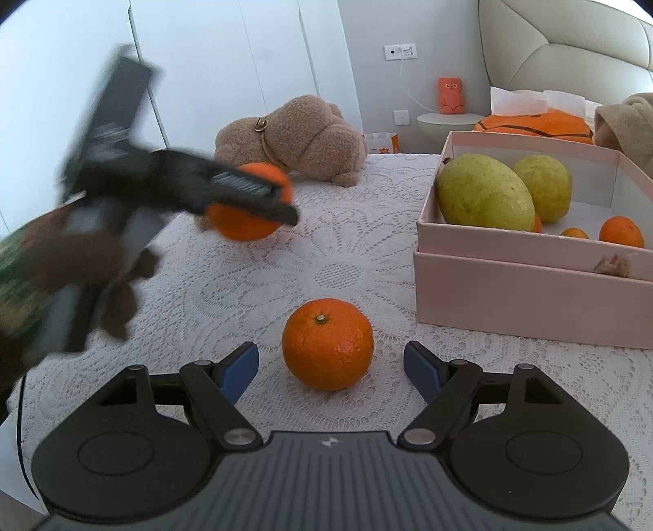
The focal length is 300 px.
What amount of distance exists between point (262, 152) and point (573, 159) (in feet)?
1.175

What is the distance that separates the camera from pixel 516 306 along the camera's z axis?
0.447ft

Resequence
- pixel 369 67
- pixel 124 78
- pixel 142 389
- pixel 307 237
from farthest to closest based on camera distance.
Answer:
pixel 369 67, pixel 307 237, pixel 124 78, pixel 142 389

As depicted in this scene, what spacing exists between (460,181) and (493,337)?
0.298 ft

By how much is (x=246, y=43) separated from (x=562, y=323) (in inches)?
40.45

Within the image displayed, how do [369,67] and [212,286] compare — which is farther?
[369,67]

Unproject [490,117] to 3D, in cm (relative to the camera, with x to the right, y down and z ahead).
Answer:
(19.7, -19.1, 29.8)

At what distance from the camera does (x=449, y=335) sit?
0.534 ft

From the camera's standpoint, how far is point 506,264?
4.95 inches

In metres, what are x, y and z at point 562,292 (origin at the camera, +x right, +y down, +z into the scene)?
(0.115, 0.009, 0.118)

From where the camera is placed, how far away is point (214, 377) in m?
0.090

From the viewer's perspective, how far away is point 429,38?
3.685 feet

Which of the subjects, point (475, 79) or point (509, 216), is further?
point (475, 79)

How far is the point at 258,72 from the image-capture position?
0.806 meters

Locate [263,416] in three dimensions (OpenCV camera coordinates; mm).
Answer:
(-34, 74, 145)

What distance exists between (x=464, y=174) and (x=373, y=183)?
206mm

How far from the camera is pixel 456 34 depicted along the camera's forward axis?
1045 mm

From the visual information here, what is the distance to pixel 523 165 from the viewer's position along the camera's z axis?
208 millimetres

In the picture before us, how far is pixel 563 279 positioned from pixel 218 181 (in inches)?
7.15

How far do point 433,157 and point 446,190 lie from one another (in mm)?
262

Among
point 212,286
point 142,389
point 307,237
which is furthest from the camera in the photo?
point 307,237

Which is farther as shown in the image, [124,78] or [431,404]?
[124,78]

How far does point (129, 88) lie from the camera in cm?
11.9
